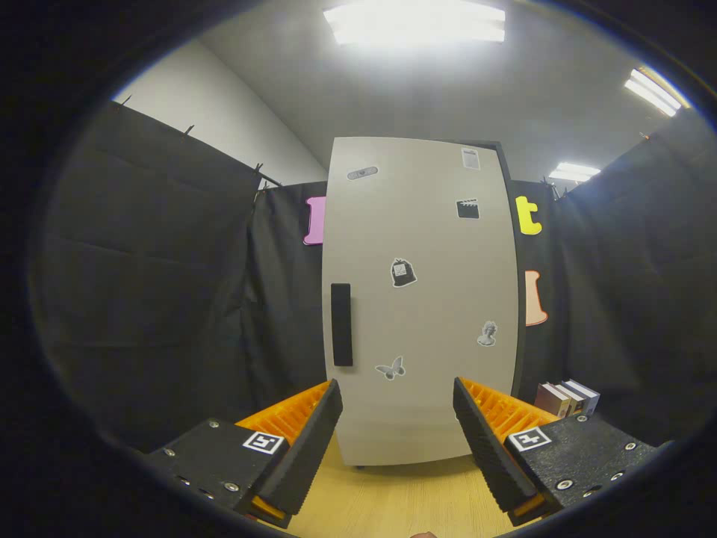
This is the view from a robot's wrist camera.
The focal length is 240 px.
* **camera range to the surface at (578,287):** 0.88 m
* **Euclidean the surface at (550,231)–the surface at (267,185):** 1.95 m
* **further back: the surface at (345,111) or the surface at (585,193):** the surface at (345,111)
